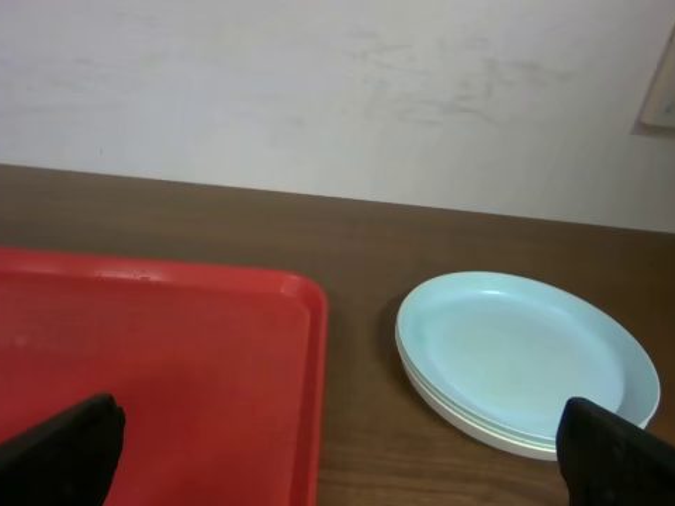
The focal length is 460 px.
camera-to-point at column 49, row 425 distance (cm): 8
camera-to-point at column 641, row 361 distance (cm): 33
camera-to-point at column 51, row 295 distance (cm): 38
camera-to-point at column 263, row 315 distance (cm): 39
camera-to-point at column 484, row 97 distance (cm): 54
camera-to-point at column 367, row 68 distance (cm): 53
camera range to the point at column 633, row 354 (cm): 34
